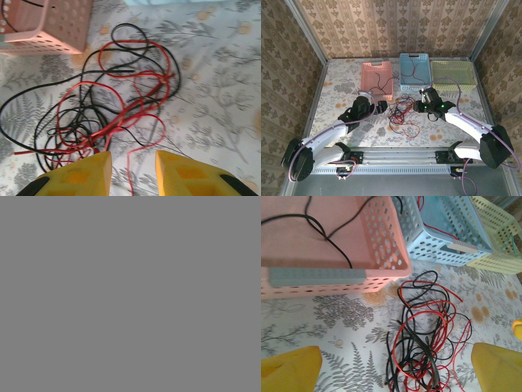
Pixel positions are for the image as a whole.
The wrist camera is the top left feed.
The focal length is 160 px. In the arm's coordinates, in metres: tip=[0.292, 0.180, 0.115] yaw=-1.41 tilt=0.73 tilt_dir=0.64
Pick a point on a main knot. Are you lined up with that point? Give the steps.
Main knot: pixel (122, 115)
Where the gripper would land, going straight down: (165, 143)
Error right in the image: about -0.047 m
Error up in the image: about 0.033 m
Image right, in the arm's axes = (cos(yaw), sin(yaw)) = (cos(-1.41), sin(-1.41)) = (0.160, -0.987)
Image up, in the arm's axes = (-sin(yaw), cos(yaw)) = (0.987, 0.160)
Move = error right * image right + error up * image up = -0.047 * (0.160, -0.987) + 0.033 * (0.987, 0.160) = (0.025, 0.052) m
Target = tip + move = (0.292, 0.180) + (0.025, 0.052) = (0.317, 0.232) m
Length of the move = sqrt(0.025^2 + 0.052^2) = 0.058 m
Lined up (within 0.02 m)? 0.058 >= 0.02, so no
